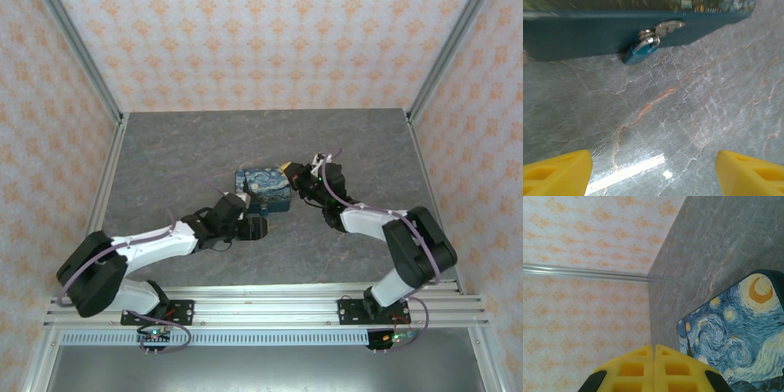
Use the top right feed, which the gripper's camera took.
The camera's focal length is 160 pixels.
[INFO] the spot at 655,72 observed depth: 169 mm
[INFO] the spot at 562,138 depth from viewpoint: 126 mm
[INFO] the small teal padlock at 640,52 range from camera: 131 mm
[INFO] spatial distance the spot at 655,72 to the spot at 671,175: 110 mm
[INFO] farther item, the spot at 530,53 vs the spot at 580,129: the spot at 580,129
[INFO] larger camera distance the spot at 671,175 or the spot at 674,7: the spot at 671,175
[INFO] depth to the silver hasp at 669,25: 99 mm
